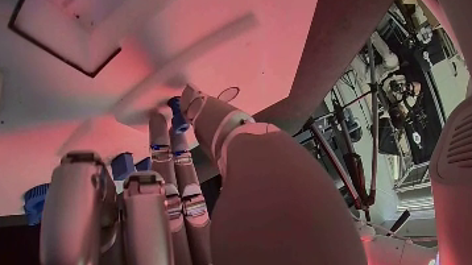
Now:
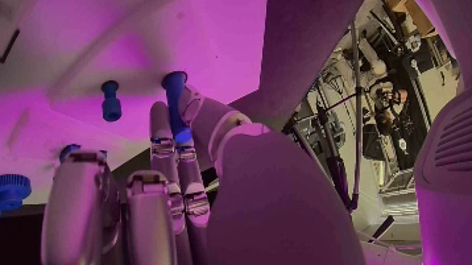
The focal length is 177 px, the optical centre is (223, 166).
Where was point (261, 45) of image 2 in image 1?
[298, 60]
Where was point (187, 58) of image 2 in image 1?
[241, 76]
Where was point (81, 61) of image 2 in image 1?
[150, 79]
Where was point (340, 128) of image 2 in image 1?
[354, 124]
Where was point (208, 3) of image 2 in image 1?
[266, 30]
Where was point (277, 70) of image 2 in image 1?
[306, 79]
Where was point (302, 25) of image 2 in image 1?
[332, 41]
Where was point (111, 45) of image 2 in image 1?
[182, 66]
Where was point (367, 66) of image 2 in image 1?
[379, 59]
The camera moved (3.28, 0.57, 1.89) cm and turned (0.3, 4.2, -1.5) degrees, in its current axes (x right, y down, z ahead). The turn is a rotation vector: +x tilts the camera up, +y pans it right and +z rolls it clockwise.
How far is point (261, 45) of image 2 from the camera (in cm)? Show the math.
Same point in image 1: (298, 60)
Lens distortion: too large to triangulate
Depth by eye ≈ 15.1 cm
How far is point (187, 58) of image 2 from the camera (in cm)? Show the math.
Same point in image 1: (241, 76)
Lens distortion: too large to triangulate
Depth by eye ≈ 12.3 cm
